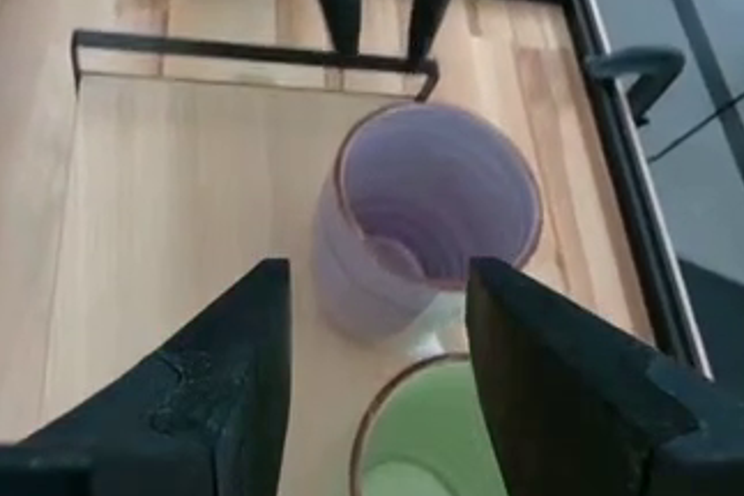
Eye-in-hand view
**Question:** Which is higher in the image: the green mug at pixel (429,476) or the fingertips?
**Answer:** The fingertips

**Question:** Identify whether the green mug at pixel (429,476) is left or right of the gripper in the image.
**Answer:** Right

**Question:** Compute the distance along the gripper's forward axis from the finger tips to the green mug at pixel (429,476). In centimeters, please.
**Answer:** 16.2 cm

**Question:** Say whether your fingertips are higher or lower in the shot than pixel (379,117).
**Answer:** Lower

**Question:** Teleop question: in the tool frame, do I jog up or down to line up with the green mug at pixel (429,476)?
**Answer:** Down

